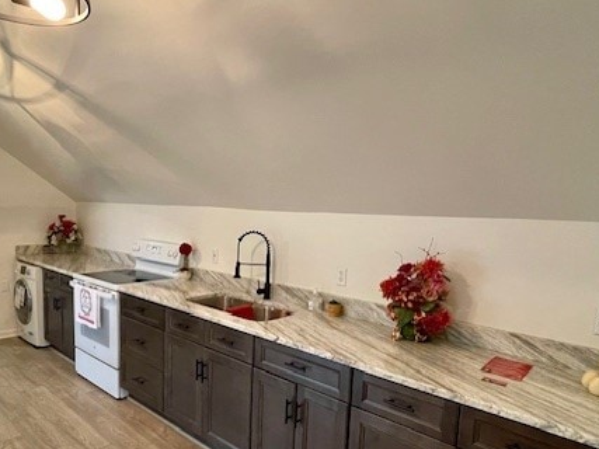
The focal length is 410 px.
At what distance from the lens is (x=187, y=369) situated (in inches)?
98.5

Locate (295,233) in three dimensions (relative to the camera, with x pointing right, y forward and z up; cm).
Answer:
(-3, 275, -7)

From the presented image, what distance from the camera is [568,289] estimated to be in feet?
5.75

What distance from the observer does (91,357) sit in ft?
10.8

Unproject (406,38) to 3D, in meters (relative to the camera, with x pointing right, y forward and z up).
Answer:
(0.36, 1.43, 0.61)

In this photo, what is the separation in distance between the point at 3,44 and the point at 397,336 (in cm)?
289

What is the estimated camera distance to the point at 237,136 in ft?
7.62

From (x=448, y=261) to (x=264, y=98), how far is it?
1.22m

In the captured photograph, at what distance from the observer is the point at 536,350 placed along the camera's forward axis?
70.7 inches

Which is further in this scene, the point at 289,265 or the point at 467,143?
the point at 289,265

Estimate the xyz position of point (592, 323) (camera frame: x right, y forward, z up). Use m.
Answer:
(1.22, 1.69, -0.42)

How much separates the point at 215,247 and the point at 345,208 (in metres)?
1.30

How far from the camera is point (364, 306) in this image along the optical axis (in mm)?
2357

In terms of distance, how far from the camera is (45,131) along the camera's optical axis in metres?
3.52

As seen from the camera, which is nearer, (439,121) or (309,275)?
(439,121)

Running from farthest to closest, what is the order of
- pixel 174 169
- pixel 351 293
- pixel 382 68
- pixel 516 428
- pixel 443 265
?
1. pixel 174 169
2. pixel 351 293
3. pixel 443 265
4. pixel 382 68
5. pixel 516 428

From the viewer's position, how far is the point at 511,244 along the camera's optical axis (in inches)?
75.2

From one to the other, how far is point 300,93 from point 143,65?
0.88 meters

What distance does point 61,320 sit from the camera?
146 inches

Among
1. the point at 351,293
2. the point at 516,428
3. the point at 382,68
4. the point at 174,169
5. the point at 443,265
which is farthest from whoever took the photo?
the point at 174,169

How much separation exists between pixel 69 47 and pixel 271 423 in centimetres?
228

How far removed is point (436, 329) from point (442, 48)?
120 cm

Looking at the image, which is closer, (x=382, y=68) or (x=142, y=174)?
(x=382, y=68)
